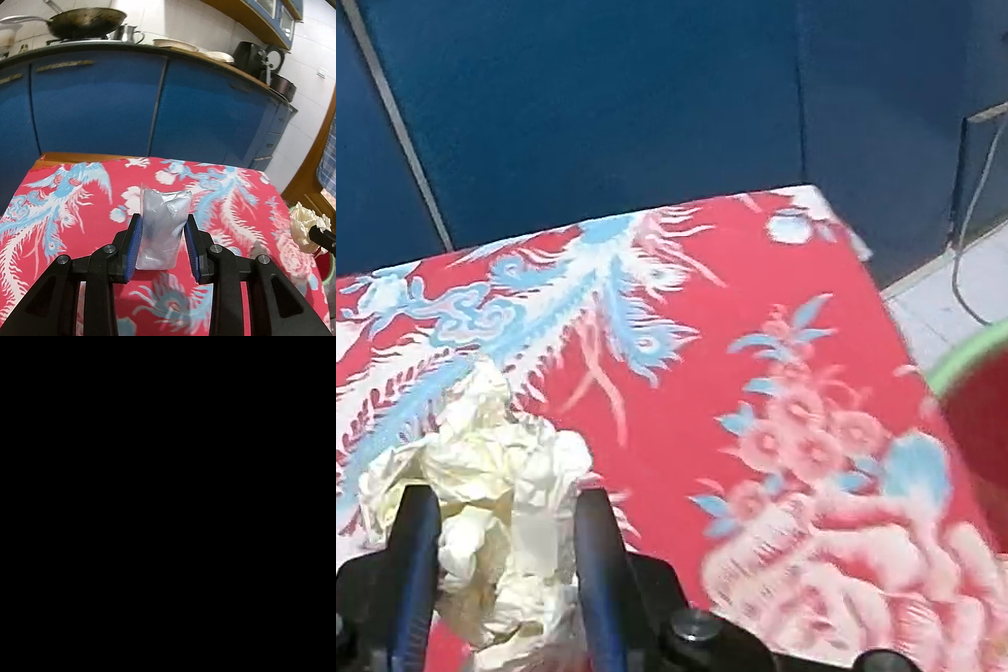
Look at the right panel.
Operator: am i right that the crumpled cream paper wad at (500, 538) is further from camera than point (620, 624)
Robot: Yes.
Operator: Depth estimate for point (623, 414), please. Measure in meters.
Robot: 0.262 meters.
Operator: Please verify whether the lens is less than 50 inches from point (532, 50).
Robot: Yes.
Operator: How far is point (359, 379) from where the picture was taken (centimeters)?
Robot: 29.6 centimeters.
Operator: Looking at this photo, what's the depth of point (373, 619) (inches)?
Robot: 2.8 inches.
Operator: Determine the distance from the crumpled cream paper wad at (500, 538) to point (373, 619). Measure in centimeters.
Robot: 3.9 centimeters.
